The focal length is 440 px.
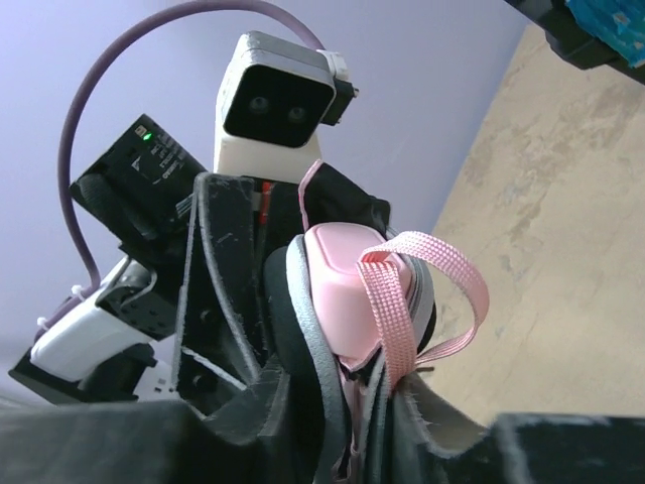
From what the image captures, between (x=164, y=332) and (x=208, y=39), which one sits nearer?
(x=164, y=332)

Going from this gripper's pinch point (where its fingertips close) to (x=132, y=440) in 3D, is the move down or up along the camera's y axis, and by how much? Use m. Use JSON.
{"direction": "up", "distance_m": 0.023}

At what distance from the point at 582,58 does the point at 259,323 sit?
375 mm

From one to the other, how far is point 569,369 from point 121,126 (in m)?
0.76

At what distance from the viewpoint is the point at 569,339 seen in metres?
0.38

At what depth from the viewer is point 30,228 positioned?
2.562 ft

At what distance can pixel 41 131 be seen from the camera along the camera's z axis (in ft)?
2.51

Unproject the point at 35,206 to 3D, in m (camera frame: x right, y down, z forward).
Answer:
(-0.490, -0.061, 0.778)

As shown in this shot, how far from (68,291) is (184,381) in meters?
0.72

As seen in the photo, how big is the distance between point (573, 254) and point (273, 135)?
1.154 ft

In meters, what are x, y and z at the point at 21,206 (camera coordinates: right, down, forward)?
(-0.512, -0.061, 0.776)

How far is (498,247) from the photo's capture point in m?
0.56

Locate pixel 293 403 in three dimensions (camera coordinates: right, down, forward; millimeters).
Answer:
(-6, 34, 91)

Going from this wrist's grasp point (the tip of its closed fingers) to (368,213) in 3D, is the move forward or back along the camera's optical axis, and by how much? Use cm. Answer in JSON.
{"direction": "forward", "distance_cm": 6.3}

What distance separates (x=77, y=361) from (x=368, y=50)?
66.5 centimetres

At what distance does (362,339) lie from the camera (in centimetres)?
11.1

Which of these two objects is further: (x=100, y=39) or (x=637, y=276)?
(x=100, y=39)

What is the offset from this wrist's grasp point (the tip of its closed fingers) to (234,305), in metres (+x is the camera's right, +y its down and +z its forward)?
(-0.042, -0.013, 0.028)

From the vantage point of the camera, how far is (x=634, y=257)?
1.143 ft

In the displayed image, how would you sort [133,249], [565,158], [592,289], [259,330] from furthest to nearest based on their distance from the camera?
[565,158], [592,289], [133,249], [259,330]

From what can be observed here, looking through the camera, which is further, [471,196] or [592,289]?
[471,196]

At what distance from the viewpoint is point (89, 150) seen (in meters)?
0.78

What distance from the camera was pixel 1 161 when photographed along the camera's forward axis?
76.6cm

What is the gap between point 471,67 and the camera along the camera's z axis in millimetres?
807

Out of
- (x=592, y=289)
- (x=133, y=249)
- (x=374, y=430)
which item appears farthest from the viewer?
(x=592, y=289)

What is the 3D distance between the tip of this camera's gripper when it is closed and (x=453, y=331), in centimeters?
48.1

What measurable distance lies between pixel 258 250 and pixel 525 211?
454mm
